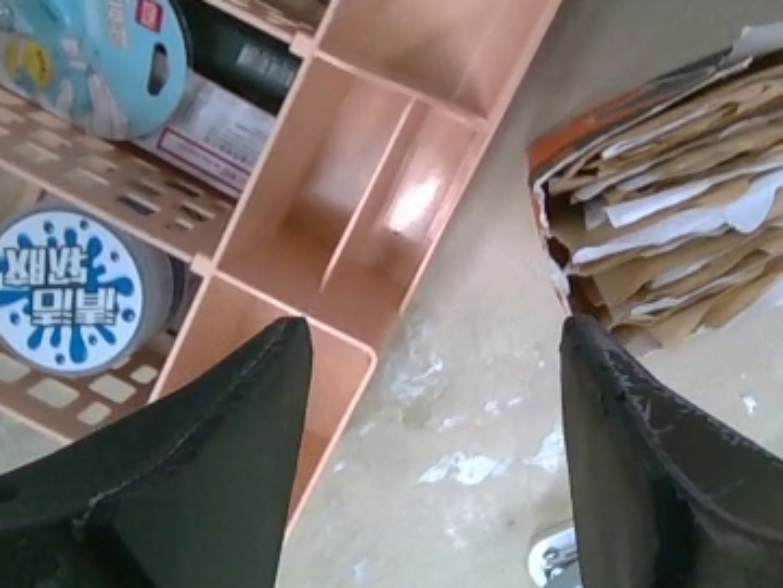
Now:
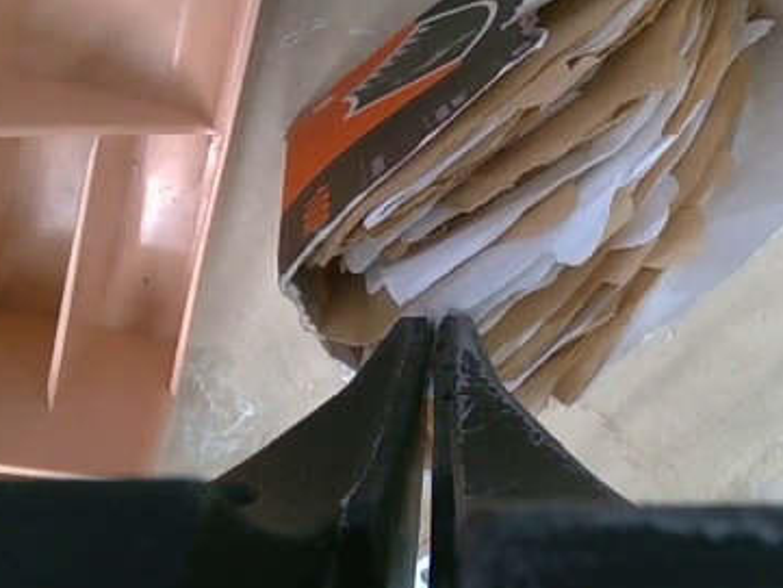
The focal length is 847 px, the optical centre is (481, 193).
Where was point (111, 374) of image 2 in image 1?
[360, 288]
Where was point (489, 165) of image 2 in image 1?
[697, 147]
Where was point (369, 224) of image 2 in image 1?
[605, 155]
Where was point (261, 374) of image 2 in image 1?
[455, 337]
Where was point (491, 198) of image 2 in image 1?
[690, 173]
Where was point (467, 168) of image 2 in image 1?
[682, 144]
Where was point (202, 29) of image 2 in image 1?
[494, 50]
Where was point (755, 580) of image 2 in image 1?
on the gripper
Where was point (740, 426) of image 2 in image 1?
out of view
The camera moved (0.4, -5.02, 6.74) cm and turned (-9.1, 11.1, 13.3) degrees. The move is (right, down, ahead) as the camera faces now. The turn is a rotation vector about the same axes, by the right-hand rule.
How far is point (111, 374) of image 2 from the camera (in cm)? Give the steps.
In image 1: (360, 288)
Lens distortion: small
With the camera's turn undone = (360, 288) rotated by (9.1, -11.1, -13.3) degrees = (199, 201)
Disparity in y = 201 - 374 = -173 px
Pixels from centre = 201 - 193 = 8 px
Depth = (focal length * move down - pixels from centre * move ahead) / disparity = (847 * (-5.02) - 8 * 6.74) / (-173) = (-4251.94 - 53.92) / (-173) = -4305.86 / (-173) = 24.9 cm
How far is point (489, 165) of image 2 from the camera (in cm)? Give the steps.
In image 1: (697, 147)
Lens distortion: small
With the camera's turn undone = (697, 147) rotated by (9.1, -11.1, -13.3) degrees = (501, -16)
Disparity in y = -16 - 165 = -181 px
Pixels from centre = -16 - 193 = -209 px
Depth = (focal length * move down - pixels from centre * move ahead) / disparity = (847 * (-5.02) - (-209) * 6.74) / (-181) = (-4251.94 - (-1408.66)) / (-181) = -2843.28 / (-181) = 15.7 cm
